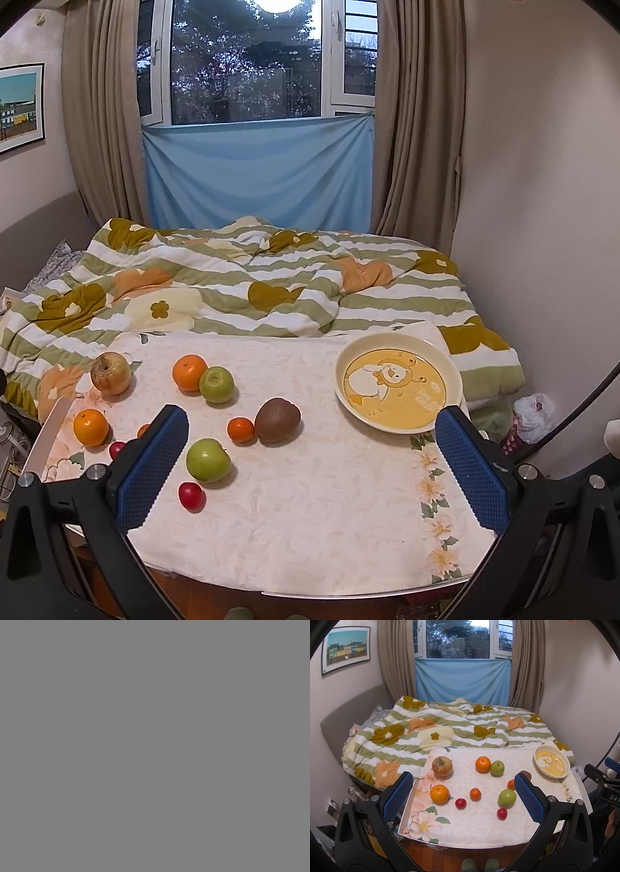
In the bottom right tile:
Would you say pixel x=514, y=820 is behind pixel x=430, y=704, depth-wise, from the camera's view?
No.
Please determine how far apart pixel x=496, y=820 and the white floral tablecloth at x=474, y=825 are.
6.4 cm.
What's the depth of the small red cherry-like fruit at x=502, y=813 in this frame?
27.4 cm.
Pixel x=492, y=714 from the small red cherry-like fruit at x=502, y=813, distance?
103.9 cm.
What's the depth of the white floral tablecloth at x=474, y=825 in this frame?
26.8 cm.
